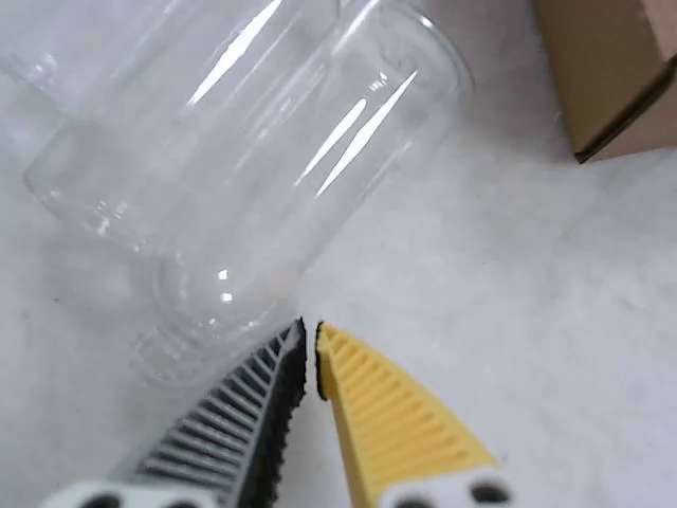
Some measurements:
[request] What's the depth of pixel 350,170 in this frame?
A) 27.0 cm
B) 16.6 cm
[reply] B
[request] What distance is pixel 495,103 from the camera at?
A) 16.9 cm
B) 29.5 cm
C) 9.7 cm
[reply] A
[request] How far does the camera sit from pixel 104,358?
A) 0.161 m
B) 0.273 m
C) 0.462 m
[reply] A
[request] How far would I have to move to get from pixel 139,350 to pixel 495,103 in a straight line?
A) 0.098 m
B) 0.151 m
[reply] B
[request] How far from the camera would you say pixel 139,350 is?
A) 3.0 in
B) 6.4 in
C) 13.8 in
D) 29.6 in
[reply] B
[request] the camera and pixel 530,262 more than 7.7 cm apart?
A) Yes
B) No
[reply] A
